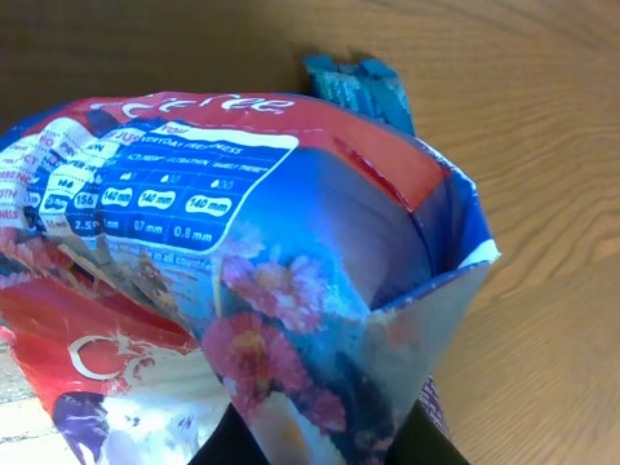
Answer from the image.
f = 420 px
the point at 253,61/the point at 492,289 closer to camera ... The point at 253,61
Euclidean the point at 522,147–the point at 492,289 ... 113mm
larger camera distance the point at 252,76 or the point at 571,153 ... The point at 571,153
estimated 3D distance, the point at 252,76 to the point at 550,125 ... 273mm
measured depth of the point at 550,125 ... 343mm
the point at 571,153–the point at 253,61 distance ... 310mm
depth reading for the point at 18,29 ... 141mm
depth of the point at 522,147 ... 320mm
